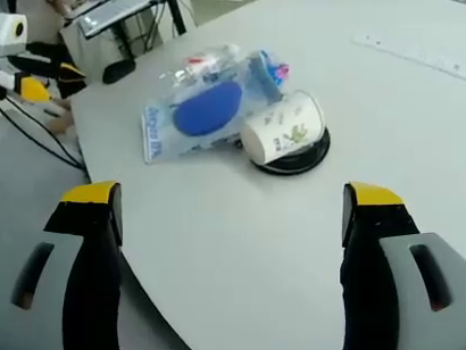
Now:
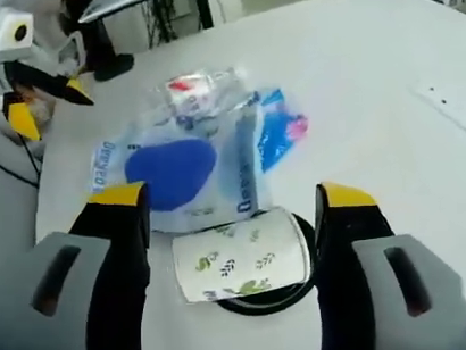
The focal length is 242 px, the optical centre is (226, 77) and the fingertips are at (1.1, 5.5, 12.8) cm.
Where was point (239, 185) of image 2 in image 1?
[263, 93]
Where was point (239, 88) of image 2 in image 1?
[237, 55]
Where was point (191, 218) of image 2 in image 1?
[239, 122]
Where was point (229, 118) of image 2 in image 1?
[241, 65]
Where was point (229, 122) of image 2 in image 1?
[242, 66]
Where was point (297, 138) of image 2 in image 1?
[282, 77]
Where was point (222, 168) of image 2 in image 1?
[248, 90]
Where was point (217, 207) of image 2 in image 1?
[254, 110]
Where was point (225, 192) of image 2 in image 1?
[256, 100]
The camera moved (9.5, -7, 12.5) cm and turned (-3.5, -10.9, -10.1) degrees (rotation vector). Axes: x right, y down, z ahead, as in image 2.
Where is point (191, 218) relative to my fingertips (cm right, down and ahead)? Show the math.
Match in image 1: (239, 122)
Lens distortion: too large to triangulate
Depth ≈ 17.3 cm
Right of the camera ≈ -2.9 cm
Down from the camera ≈ 11.7 cm
Offset = (right, down, depth) − fingertips = (-2.9, 11.7, 17.3) − (1.1, 5.5, 12.8) = (-4.0, 6.2, 4.5) cm
Between the fingers? no
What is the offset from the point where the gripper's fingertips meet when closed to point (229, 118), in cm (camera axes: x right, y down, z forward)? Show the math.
Match in image 1: (241, 65)
Lens distortion: small
Corrected for the turn = (241, 65) rotated by (3.5, 10.9, 10.1) degrees = (292, 57)
Disparity in x = 292 − 229 = 63 px
Pixels from centre = 292 − 226 = 66 px
Depth = (focal length × move right − pixels from centre × move ahead) ÷ disparity = (242 × 9.5 − 66 × 12.5) ÷ 63 = (2299 − 825) ÷ 63 = 1474 ÷ 63 = 23.4 cm
Right of the camera = (x − centre x) × depth ÷ focal length = (229 − 226) × 23.4 ÷ 242 = 0.3 cm
Down from the camera = (y − centre y) × depth ÷ focal length = (118 − 77) × 23.4 ÷ 242 = 4.0 cm
Offset = (right, down, depth) − fingertips = (0.3, 4.0, 23.4) − (1.1, 5.5, 12.8) = (-0.8, -1.5, 10.6) cm
Between the fingers? no
